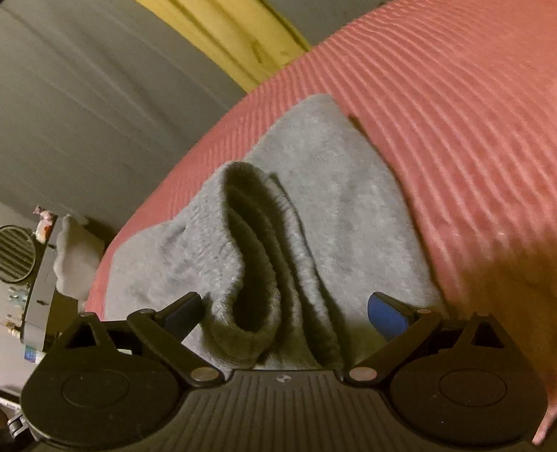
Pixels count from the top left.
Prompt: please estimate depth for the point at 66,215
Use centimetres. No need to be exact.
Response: Roughly 139 centimeters

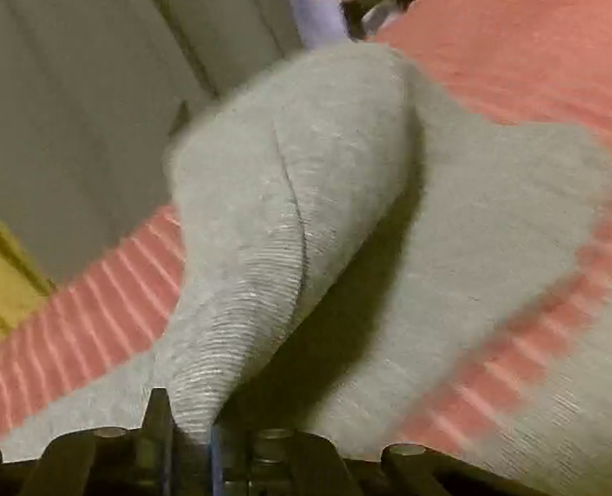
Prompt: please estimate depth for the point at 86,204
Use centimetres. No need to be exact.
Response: Roughly 97 centimeters

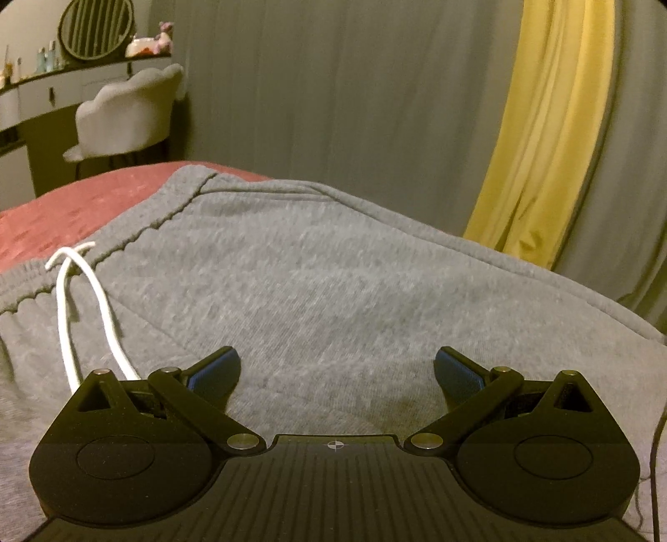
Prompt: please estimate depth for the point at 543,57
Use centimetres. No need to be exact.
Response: Roughly 60 centimeters

